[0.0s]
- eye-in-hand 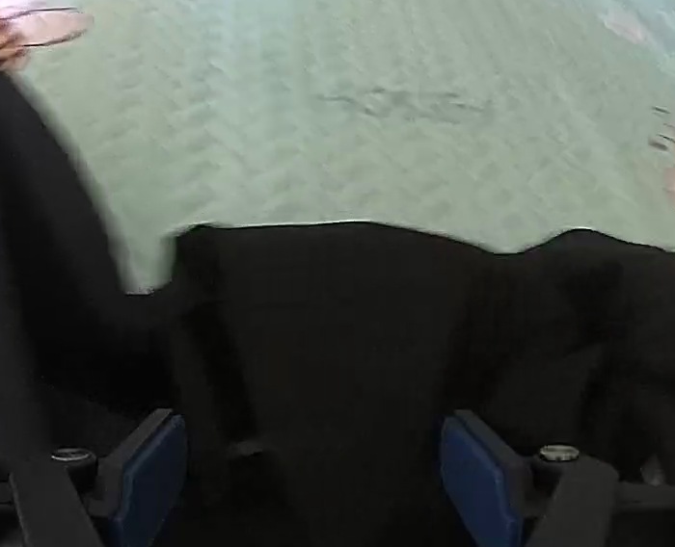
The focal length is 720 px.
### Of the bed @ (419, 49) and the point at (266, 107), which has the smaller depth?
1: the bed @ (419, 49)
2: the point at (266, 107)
2

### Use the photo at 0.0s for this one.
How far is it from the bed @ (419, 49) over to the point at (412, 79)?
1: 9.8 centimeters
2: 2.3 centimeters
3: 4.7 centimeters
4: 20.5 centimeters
3

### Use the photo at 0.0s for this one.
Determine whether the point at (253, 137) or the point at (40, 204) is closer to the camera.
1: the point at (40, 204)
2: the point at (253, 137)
1

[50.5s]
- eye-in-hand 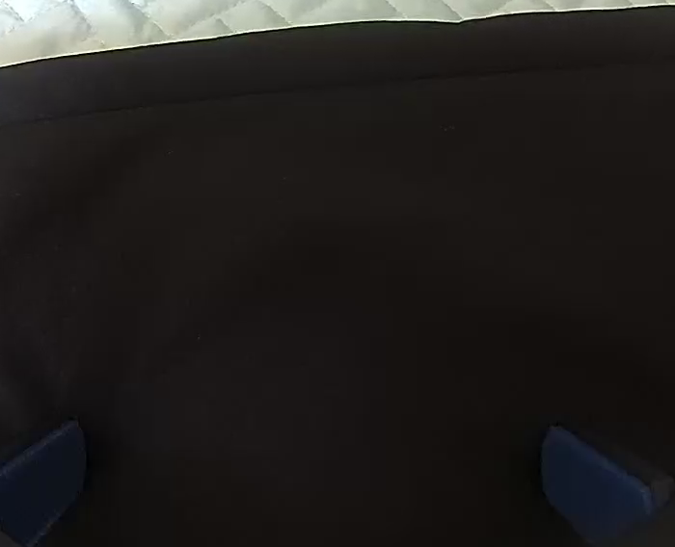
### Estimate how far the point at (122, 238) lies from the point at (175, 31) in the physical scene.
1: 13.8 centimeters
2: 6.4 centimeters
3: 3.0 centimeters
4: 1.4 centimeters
2

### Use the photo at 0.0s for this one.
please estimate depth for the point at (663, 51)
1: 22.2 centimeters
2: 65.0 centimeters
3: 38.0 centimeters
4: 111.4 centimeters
2

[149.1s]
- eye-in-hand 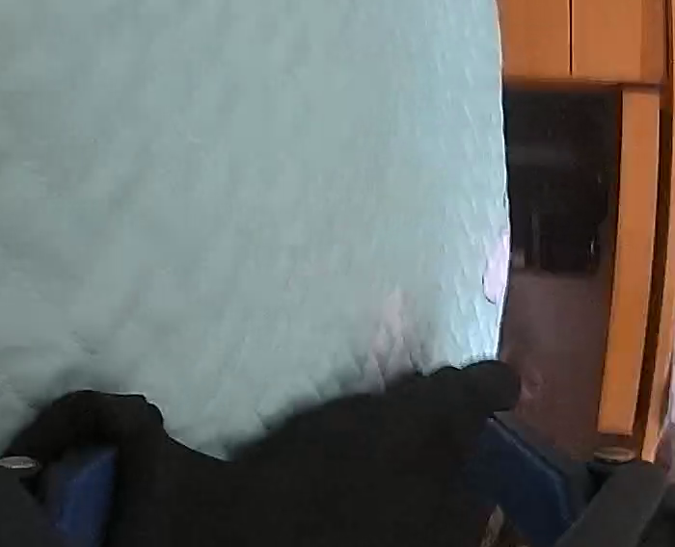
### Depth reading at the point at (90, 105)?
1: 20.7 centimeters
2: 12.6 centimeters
2

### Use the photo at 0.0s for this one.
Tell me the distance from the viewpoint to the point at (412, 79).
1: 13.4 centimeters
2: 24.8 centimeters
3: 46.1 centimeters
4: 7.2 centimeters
3

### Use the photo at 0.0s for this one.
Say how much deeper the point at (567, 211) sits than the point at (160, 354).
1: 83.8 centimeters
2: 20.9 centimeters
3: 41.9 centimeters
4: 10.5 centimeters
2

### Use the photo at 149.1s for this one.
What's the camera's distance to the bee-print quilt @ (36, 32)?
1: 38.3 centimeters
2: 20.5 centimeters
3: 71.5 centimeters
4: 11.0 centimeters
4

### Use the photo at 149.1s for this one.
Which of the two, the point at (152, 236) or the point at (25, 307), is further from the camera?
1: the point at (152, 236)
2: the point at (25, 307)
1

